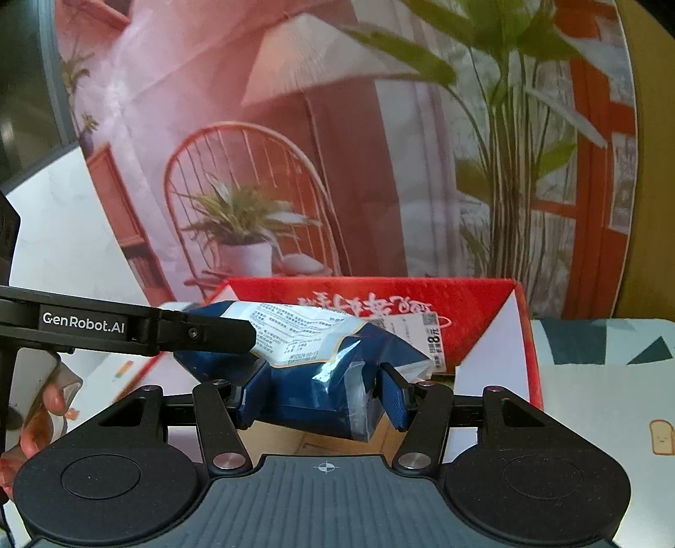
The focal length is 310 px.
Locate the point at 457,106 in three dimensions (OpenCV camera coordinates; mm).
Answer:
(178, -250, 336)

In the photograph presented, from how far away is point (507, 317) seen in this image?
0.723 feet

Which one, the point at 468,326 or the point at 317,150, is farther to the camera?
the point at 317,150

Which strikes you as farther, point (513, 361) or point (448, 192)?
point (448, 192)

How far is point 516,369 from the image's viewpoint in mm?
175

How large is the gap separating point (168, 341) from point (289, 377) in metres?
0.057

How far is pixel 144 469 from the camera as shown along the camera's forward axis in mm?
48

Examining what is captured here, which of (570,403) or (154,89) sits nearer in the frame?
(570,403)

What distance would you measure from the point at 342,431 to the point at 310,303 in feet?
0.672

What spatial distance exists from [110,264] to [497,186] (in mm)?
1197

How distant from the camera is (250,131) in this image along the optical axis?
47.2 cm

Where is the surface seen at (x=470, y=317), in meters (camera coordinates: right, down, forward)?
(0.130, 0.020, 0.257)

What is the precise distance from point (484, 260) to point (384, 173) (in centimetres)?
20.9

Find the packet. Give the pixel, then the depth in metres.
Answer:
[311,379], 0.128 metres

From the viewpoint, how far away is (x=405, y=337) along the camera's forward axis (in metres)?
0.296

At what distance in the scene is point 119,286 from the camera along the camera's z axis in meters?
1.021

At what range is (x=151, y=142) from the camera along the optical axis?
1.827ft

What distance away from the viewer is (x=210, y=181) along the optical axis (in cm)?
56.6
